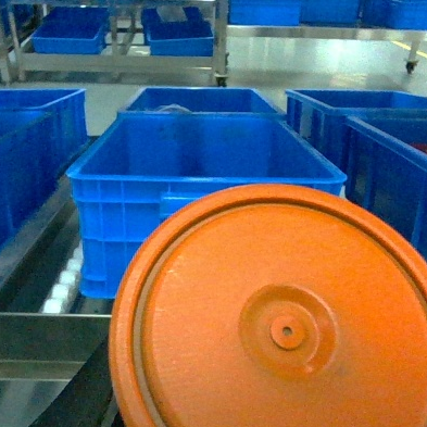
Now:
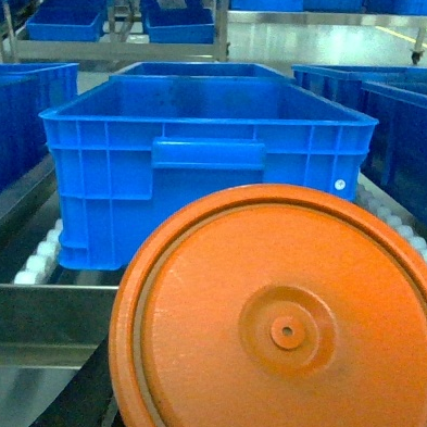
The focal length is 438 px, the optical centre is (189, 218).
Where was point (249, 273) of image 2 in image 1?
moved
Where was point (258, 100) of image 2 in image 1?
[252, 133]
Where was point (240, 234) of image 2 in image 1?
moved
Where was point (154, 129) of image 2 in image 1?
[161, 185]
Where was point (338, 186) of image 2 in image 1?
hidden
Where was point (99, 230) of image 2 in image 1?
[115, 266]
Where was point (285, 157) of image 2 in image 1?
hidden
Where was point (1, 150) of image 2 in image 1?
[23, 184]
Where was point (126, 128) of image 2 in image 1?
[139, 186]
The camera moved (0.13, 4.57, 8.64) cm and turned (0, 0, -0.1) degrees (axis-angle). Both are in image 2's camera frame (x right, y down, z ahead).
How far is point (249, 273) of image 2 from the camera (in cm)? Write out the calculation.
In image 1: it moved, so can't triangulate
Depth ≈ 6.5 cm
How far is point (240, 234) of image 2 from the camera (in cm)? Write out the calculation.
In image 1: it moved, so can't triangulate
Depth ≈ 6.6 cm
